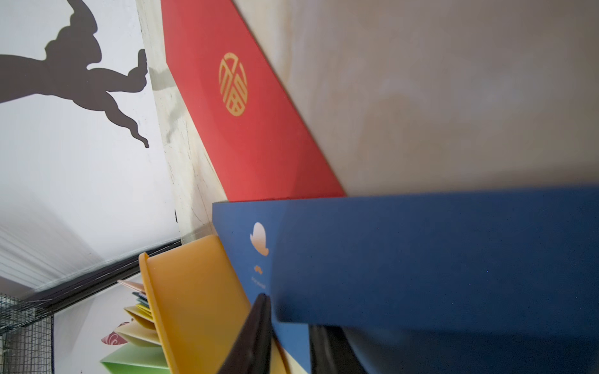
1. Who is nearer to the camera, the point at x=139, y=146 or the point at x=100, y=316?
The point at x=139, y=146.
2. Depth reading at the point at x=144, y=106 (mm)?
~355 millimeters.
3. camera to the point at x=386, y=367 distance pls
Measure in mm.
~73 millimeters.
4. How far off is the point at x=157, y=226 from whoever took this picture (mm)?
~635 millimeters.
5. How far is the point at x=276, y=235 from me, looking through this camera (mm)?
~100 millimeters.
